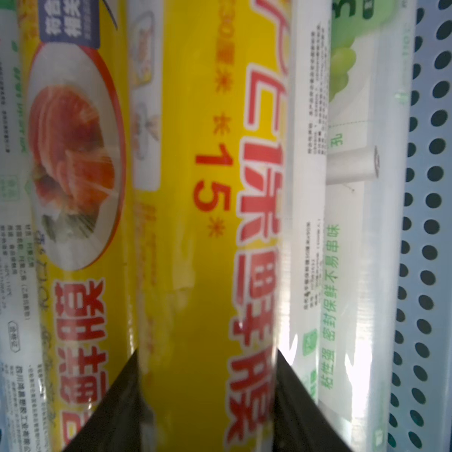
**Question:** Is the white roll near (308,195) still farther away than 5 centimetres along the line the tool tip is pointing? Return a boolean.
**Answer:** false

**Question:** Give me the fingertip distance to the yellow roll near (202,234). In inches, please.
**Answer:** Looks like 2.3 inches.

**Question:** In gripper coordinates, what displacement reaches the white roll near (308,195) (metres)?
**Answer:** Go 0.039 metres right, 0.051 metres up and 0.031 metres forward.

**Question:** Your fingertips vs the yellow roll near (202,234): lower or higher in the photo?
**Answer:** The fingertips are lower in the photo.

